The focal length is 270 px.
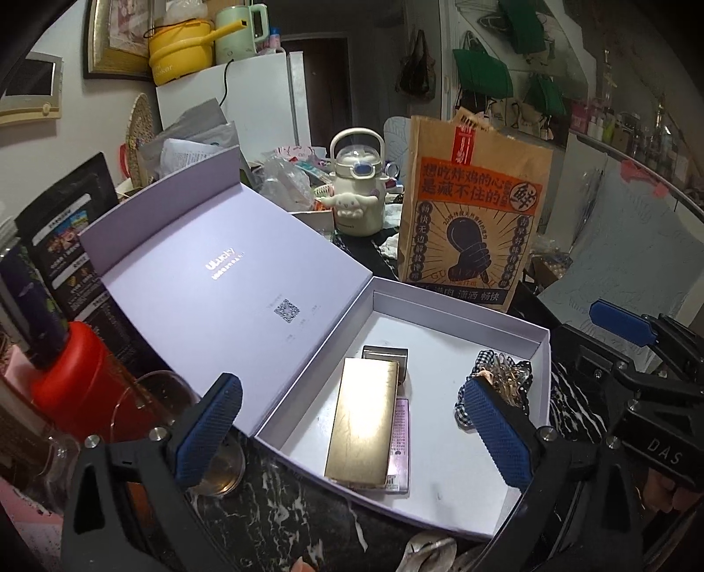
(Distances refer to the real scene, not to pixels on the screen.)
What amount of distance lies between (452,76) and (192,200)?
1905 mm

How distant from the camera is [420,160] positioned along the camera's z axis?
0.729 feet

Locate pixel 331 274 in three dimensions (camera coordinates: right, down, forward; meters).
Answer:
(-0.022, -0.025, 0.294)

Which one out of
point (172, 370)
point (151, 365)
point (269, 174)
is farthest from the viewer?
point (269, 174)

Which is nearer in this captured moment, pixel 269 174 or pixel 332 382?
pixel 332 382

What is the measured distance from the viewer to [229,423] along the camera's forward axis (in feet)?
0.31

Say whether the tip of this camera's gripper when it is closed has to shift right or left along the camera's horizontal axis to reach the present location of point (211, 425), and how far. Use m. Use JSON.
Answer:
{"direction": "left", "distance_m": 0.049}

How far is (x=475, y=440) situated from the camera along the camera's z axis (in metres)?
0.21

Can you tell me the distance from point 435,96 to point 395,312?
200.8 centimetres

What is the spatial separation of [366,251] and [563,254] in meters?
1.53

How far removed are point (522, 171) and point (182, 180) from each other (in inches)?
14.04

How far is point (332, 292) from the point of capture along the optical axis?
282mm

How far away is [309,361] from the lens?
23.3 cm

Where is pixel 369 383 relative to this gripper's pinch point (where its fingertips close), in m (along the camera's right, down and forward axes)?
(0.015, 0.032, 0.073)

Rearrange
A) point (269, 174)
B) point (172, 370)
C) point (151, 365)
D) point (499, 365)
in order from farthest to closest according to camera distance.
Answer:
point (269, 174), point (151, 365), point (499, 365), point (172, 370)

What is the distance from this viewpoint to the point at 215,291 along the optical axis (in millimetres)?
231

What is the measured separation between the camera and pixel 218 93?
0.60 metres

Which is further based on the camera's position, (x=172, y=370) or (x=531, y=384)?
(x=531, y=384)

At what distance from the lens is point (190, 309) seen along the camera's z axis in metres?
0.21

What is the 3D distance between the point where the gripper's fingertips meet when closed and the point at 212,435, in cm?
7.4

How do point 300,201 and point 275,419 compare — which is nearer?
point 275,419

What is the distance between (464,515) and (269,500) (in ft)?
0.57

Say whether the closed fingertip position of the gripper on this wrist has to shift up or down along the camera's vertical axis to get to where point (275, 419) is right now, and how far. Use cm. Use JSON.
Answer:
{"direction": "down", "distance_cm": 6.6}

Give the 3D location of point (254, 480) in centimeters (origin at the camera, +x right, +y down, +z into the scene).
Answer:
(-9.1, 17.2, 20.0)

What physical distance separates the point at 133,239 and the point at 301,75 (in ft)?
2.71

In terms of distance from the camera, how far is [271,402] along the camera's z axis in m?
0.20

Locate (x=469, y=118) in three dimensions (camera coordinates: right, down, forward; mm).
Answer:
(126, -191, 221)
